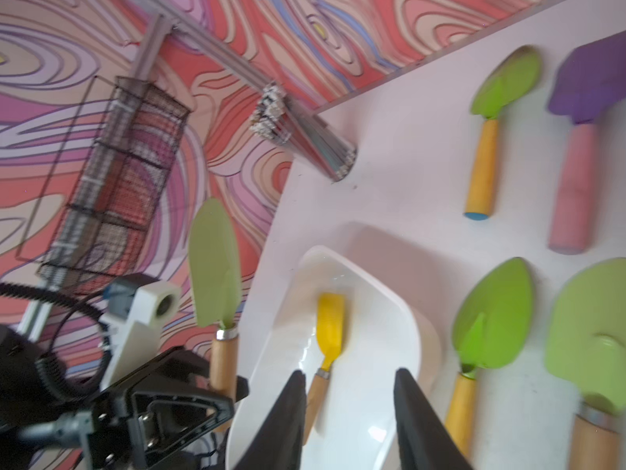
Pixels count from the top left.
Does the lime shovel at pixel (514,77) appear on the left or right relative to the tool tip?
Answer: right
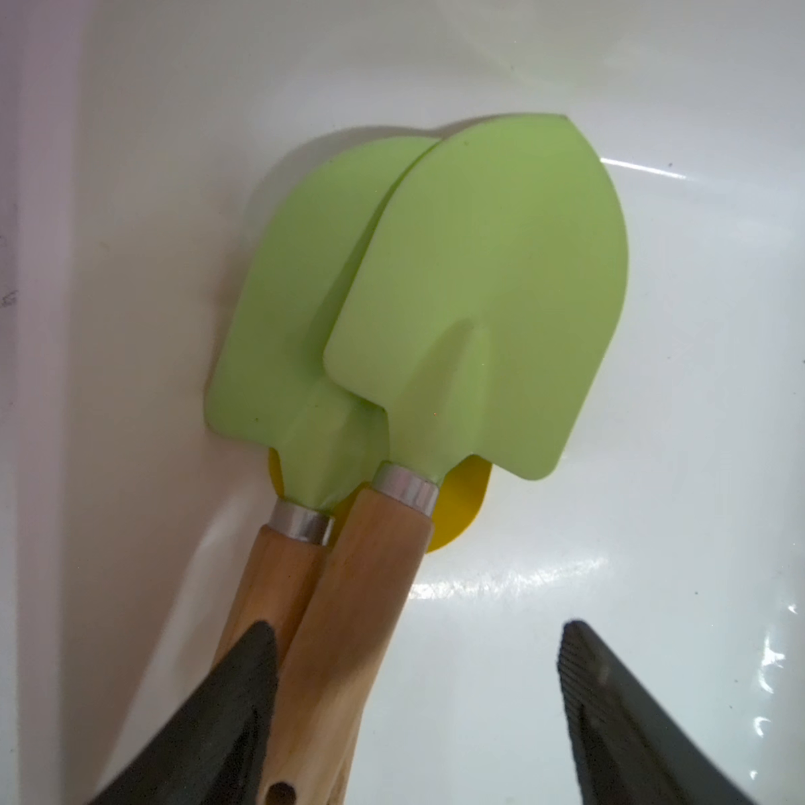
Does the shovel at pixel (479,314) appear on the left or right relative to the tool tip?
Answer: right
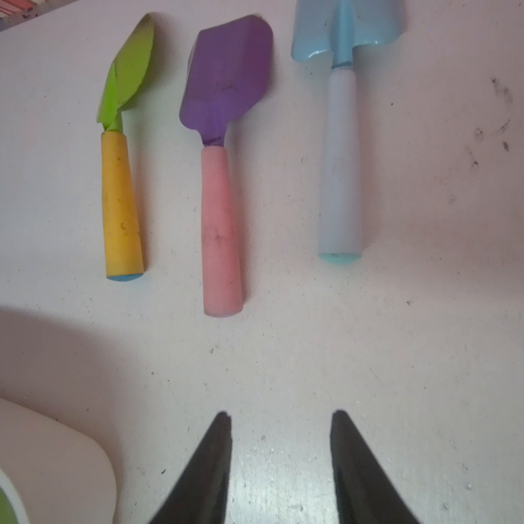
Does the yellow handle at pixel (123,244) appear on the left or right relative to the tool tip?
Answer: left
